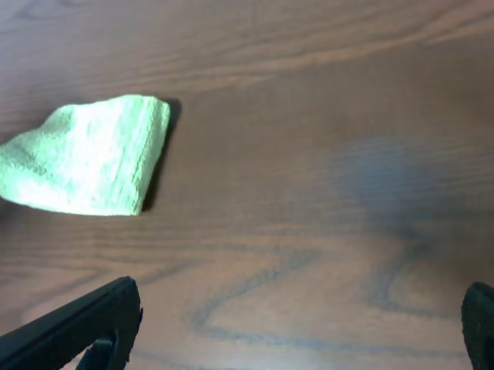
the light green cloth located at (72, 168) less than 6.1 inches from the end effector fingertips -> No
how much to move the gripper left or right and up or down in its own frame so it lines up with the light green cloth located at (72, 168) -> Left: 8.3 inches, then down: 1.7 inches
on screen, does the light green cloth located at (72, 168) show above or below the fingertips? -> Above
